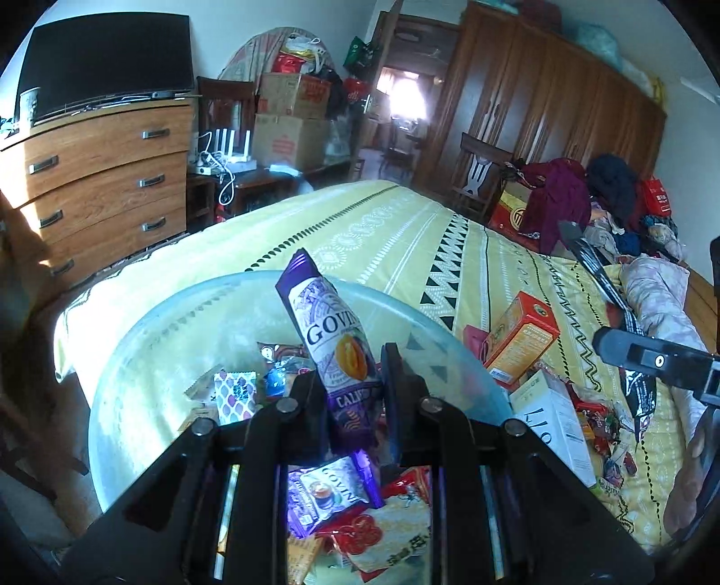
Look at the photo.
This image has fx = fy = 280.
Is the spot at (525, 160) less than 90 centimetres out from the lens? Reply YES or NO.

NO

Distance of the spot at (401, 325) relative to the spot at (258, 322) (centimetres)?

16 centimetres

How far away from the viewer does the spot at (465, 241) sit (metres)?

0.95 metres

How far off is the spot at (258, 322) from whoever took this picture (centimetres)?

30 centimetres

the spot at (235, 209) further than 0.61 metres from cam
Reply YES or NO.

YES

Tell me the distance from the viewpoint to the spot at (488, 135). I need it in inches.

65 inches

